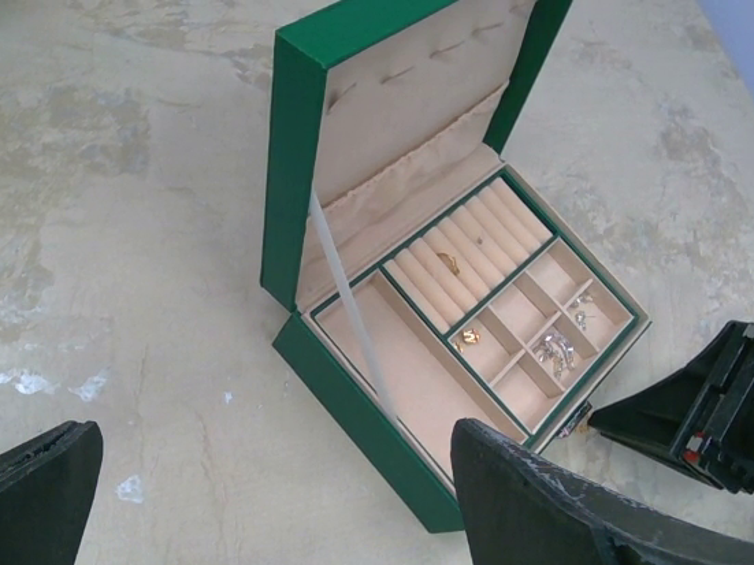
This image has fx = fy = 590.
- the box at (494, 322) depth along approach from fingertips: 8.0in.
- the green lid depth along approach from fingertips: 9.2in.
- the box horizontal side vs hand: Right.
